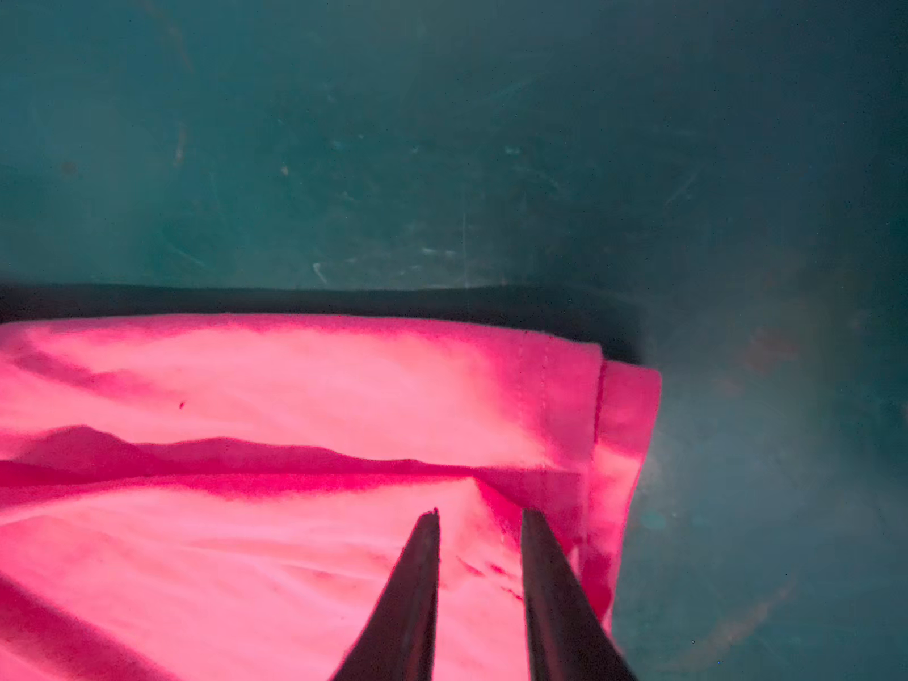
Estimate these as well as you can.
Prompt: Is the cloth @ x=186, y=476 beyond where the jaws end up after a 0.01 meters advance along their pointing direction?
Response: yes

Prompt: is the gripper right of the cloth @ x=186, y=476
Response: yes

